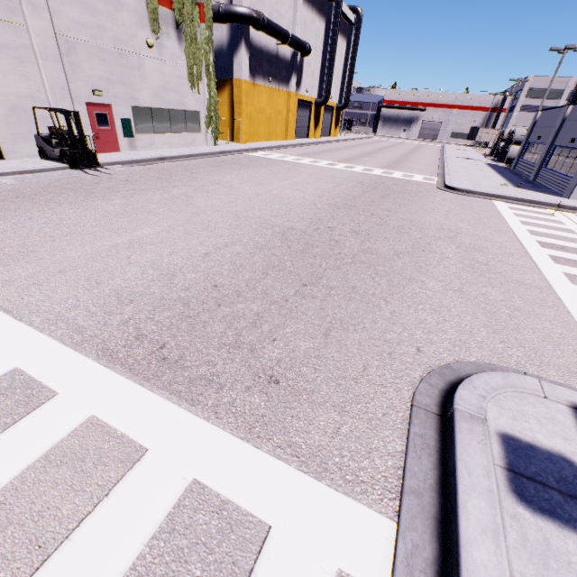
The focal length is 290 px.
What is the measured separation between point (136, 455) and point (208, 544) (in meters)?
1.08

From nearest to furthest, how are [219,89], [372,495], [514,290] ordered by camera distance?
[372,495] < [514,290] < [219,89]

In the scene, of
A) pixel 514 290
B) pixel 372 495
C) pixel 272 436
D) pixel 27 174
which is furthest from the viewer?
pixel 27 174

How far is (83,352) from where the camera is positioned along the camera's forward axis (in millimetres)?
3914

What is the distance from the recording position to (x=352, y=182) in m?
16.4

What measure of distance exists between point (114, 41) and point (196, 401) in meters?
20.0

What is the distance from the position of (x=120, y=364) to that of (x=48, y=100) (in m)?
16.1

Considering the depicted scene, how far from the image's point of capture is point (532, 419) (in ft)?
10.8

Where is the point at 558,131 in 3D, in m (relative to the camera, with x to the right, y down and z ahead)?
(19.38, -11.29, 20.70)

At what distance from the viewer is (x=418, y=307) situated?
560cm

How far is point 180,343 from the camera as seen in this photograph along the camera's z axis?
13.9 feet

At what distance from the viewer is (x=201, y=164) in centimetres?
1728

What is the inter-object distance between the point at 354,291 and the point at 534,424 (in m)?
3.37

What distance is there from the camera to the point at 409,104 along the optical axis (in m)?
78.4

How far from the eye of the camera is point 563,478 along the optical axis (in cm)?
274

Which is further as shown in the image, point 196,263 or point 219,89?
point 219,89

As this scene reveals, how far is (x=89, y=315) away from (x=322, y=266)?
4640mm

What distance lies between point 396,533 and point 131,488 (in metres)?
2.36

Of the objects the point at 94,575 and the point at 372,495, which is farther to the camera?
the point at 372,495

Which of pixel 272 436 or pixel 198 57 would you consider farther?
pixel 198 57

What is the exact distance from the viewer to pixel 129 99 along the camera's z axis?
653 inches

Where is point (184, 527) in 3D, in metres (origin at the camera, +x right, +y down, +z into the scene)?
(-0.86, 1.98, 2.39)

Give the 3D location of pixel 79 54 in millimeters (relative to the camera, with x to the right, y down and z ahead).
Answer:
(-10021, -11233, 13852)
